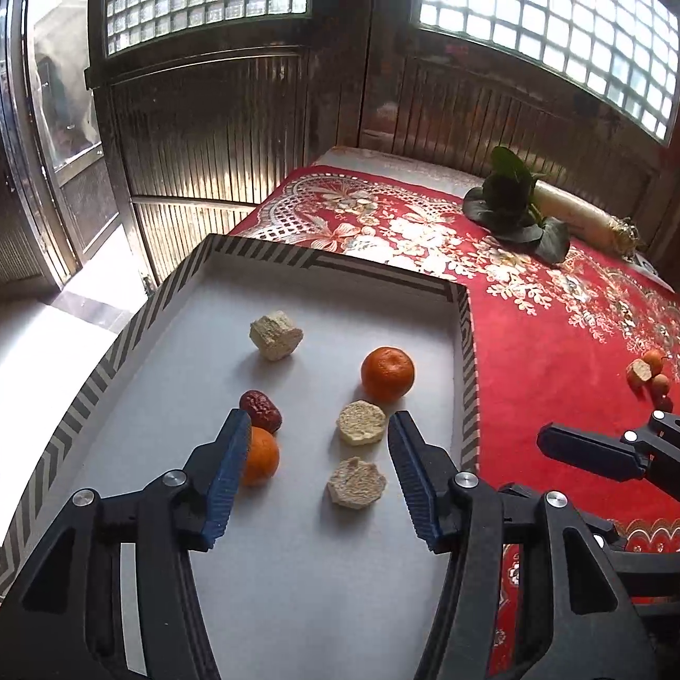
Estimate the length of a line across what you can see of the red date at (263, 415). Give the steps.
Real size: about 2.8 cm
Endpoints: (245, 392), (275, 431)
Apparent size = sqrt((275 - 245)^2 + (431 - 392)^2) = 49 px
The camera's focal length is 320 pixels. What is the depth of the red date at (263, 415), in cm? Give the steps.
Distance = focal length * real size / apparent size = 320 * 2.8 / 49 = 18.3 cm
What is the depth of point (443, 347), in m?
0.235
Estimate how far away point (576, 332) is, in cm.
26.0
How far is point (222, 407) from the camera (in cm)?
19.4
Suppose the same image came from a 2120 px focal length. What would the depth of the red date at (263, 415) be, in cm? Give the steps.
Distance = focal length * real size / apparent size = 2120 * 2.8 / 49 = 121.1 cm
